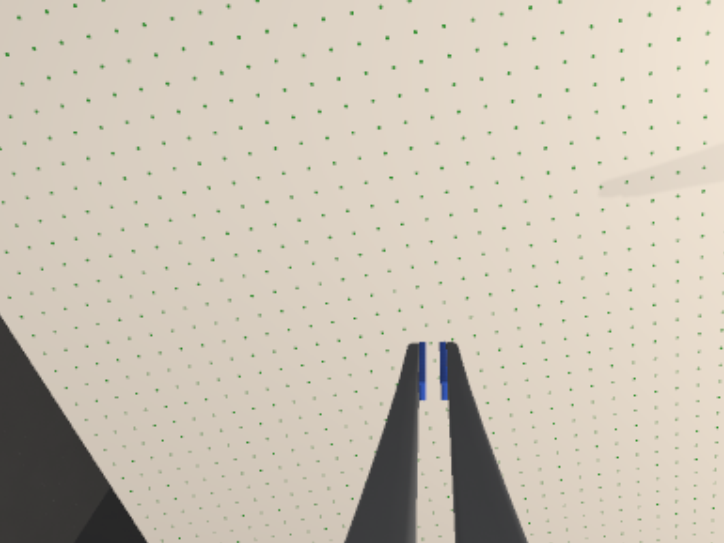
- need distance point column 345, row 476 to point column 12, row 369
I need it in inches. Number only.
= 13.6
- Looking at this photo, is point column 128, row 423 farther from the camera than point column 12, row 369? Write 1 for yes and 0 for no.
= 0
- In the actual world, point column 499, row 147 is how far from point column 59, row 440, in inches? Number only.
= 20.5
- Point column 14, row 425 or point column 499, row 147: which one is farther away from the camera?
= point column 14, row 425
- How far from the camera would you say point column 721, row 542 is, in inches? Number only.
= 12.8
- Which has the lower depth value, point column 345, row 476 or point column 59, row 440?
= point column 345, row 476
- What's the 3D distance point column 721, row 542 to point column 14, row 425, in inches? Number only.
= 22.5
